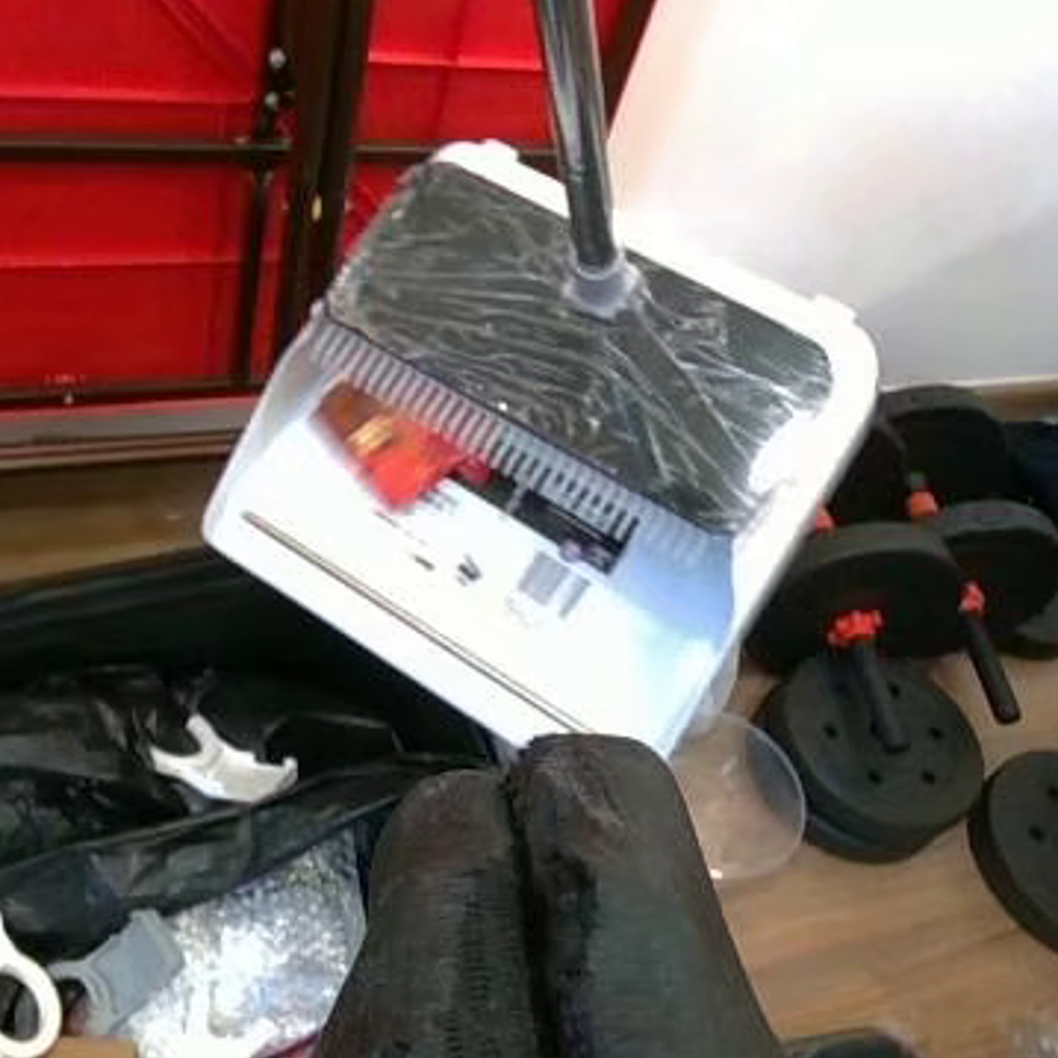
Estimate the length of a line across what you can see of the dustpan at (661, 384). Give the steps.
Actual span ≈ 25.0 cm
Edge pixels: (365, 229), (835, 476)
Span in pixels = √((835 - 365)² + (476 - 229)²) = 531 px
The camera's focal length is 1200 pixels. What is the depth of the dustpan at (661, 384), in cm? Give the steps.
Distance = focal length × actual span / span in pixels = 1200 × 25.0 / 531 = 56.5 cm
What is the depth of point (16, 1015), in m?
0.691
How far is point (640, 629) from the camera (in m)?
0.611
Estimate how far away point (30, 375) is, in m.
0.887
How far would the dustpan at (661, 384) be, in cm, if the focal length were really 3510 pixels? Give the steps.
Distance = focal length × actual span / span in pixels = 3510 × 25.0 / 531 = 165.3 cm
